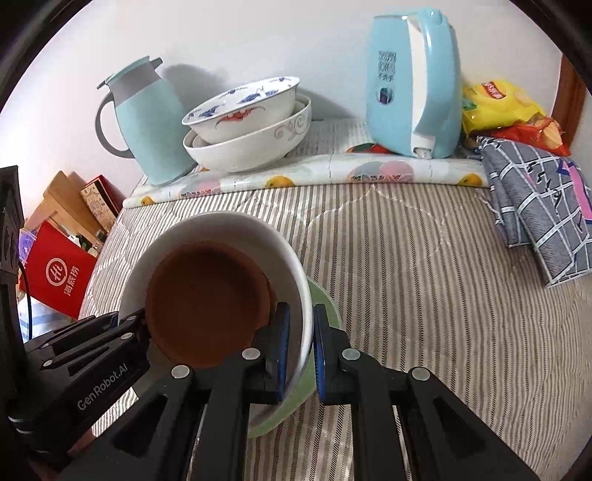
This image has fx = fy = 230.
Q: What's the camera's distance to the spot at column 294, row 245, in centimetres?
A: The spot at column 294, row 245 sits about 23.4 centimetres away.
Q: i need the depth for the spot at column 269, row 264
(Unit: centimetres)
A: Maybe 12.5 centimetres.
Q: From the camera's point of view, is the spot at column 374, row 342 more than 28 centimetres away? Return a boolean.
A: False
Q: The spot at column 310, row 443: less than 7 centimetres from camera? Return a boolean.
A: False
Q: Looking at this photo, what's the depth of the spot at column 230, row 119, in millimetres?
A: I'd say 220 millimetres.
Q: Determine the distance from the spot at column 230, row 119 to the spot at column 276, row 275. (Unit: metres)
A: Roughly 0.203 metres in a straight line.
